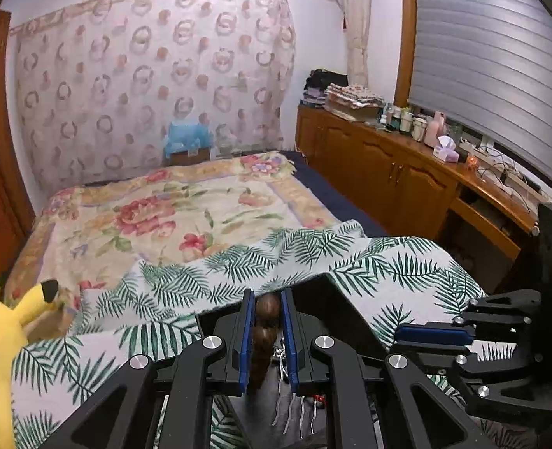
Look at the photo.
- Tell which is farther away: the beads at column 267, row 322 or the spot at column 67, row 205.
A) the spot at column 67, row 205
B) the beads at column 267, row 322
- A
- What depth does the camera see the spot at column 265, row 321 at?
A) 179 mm
B) 118 mm
- B
- Measure how far the spot at column 405, row 213 and the beads at column 267, row 322 are from each other.
A) 310 mm
B) 512 mm
C) 1394 mm
D) 845 mm
- C
- How far is the spot at column 293, row 155 located from the spot at column 165, row 377?
A) 1446 mm
B) 775 mm
C) 415 mm
- A
- Seen from the camera, which is farther off, the spot at column 190, row 307 or the spot at column 165, row 377?
A) the spot at column 165, row 377
B) the spot at column 190, row 307
- B
